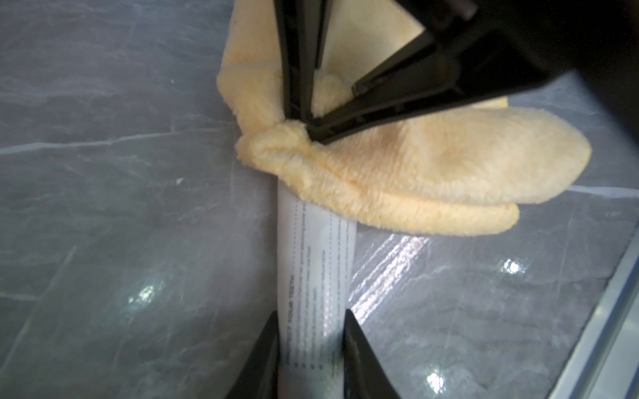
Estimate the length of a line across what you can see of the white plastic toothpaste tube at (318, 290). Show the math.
True size ≈ 2.8 cm
Opposite edges: (277, 290), (349, 290)
Size in pixels = 349 − 277 = 72 px
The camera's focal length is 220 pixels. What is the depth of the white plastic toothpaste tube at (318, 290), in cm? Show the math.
Depth = focal length × true size ÷ size in pixels = 220 × 2.8 ÷ 72 = 8.6 cm
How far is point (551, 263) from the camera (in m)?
0.130
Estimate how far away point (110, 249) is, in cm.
9.3
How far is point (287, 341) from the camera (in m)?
0.080
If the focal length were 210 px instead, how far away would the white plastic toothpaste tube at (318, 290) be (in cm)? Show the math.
Depth = focal length × true size ÷ size in pixels = 210 × 2.8 ÷ 72 = 8.2 cm
